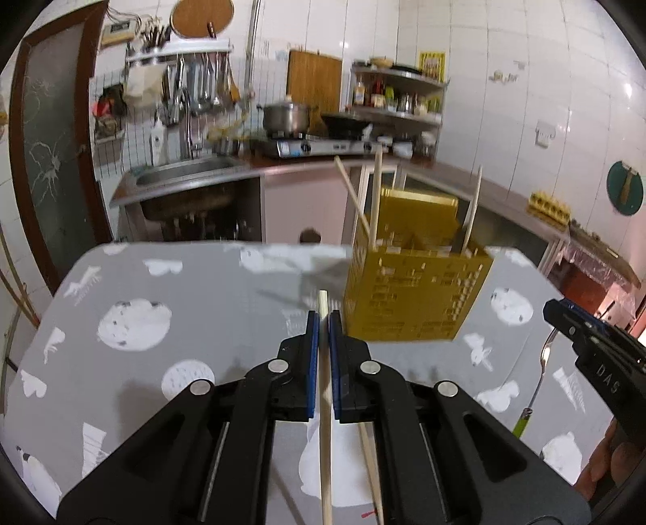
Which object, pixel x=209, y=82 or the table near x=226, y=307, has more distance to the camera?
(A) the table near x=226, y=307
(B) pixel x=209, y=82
B
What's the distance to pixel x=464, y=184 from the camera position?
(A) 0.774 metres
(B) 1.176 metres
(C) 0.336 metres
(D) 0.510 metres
B
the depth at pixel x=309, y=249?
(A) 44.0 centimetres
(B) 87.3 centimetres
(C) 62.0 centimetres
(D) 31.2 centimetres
A
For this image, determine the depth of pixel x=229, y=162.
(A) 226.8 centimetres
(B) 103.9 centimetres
B
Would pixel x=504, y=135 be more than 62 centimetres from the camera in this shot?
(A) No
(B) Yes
B
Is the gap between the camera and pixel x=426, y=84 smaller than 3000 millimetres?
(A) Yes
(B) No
A
